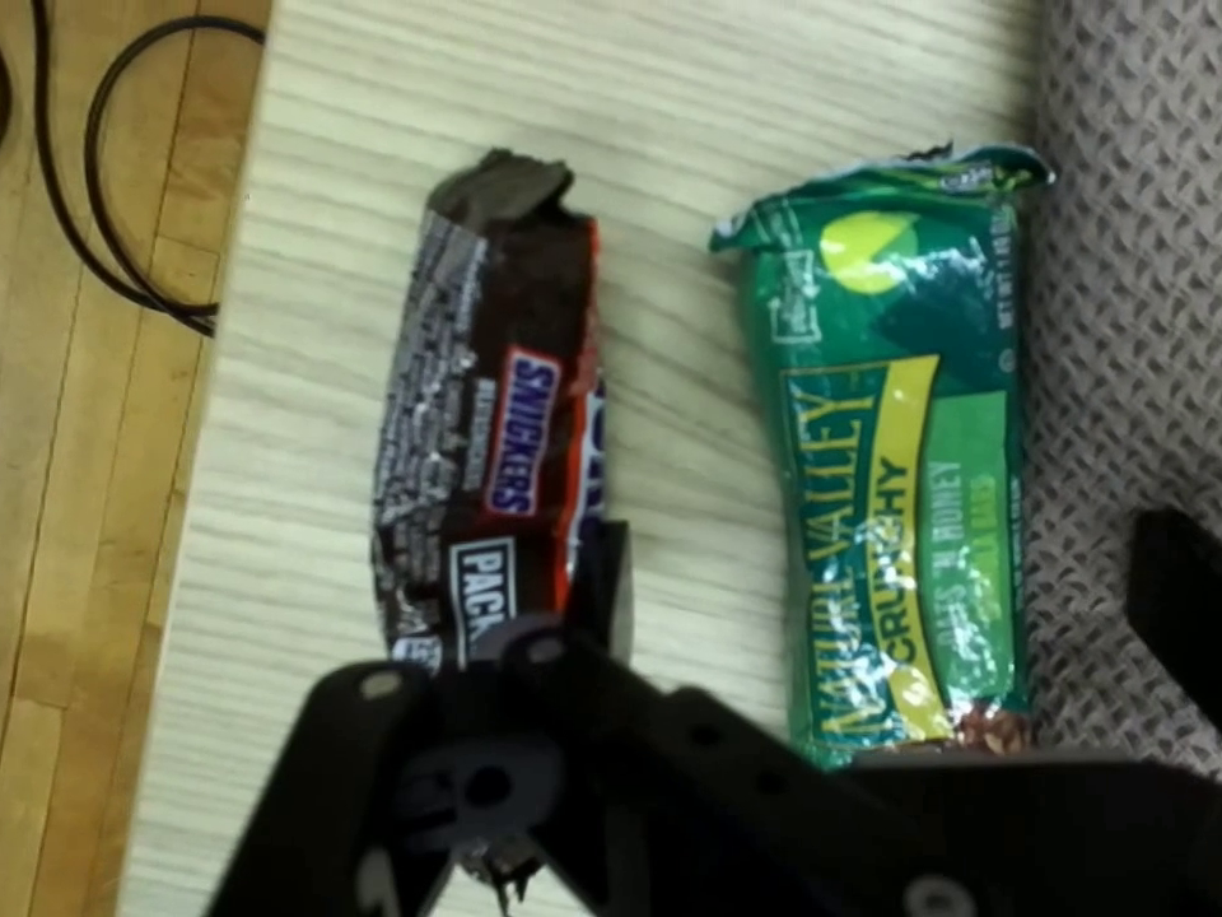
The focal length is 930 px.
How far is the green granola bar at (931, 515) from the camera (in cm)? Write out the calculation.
Actual size ≈ 9.4 cm
Endpoints: (873, 164), (965, 714)
Apparent size = sqrt((965 - 873)^2 + (714 - 164)^2) = 558 px
Distance = focal length * actual size / apparent size = 930 * 9.4 / 558 = 15.7 cm
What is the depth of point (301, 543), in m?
0.173
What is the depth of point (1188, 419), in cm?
15.3
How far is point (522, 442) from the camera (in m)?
0.146
